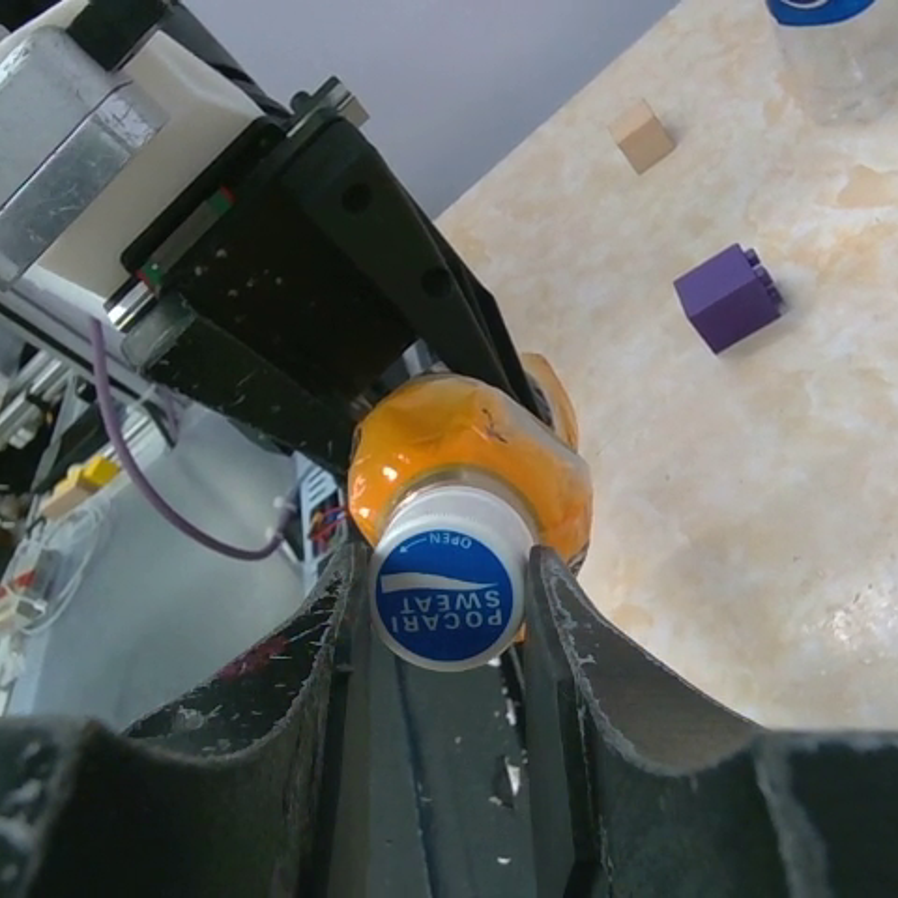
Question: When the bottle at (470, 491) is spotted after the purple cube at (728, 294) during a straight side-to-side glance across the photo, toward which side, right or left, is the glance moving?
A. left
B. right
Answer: A. left

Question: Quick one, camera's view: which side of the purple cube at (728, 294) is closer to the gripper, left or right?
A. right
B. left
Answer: B. left

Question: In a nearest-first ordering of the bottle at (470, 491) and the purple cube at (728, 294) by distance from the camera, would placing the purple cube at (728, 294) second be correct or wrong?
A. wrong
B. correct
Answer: B. correct

